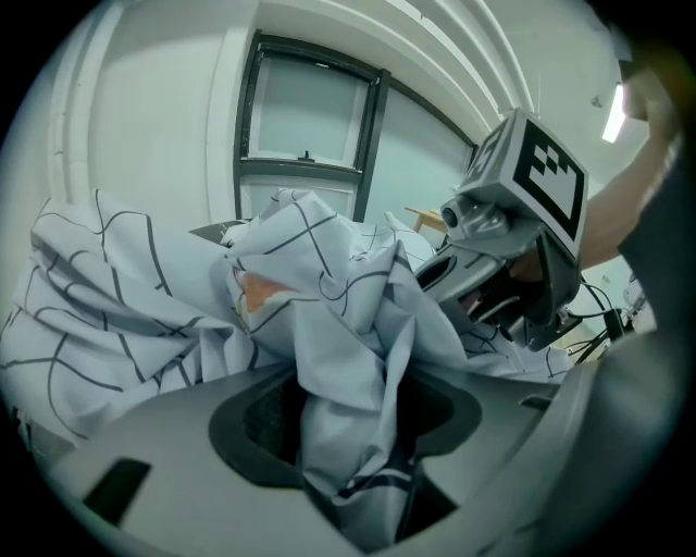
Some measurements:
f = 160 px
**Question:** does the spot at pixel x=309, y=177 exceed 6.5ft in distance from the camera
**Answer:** Nope.

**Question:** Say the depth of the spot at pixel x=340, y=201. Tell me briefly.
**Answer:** Roughly 4.1ft.

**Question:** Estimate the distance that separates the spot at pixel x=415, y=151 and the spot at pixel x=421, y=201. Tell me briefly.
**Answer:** roughly 1.8ft

